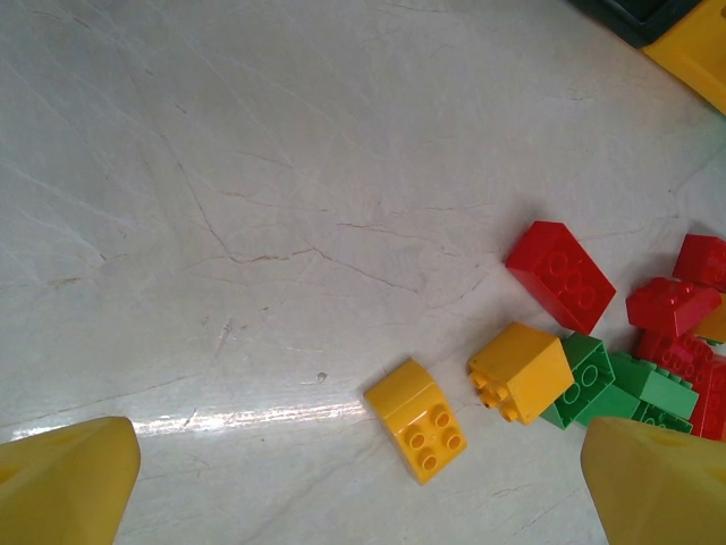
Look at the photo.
2.4 inches of clearance, enough for the red lego at (548, 260)? -> Yes
What would you say the width of the yellow cube at (520, 371) is? (in inches) Just the number. -> 2.1
Can you estimate how far the yellow cube at (520, 371) is from the red lego at (548, 260)? (in inches) Just the number. -> 2.3
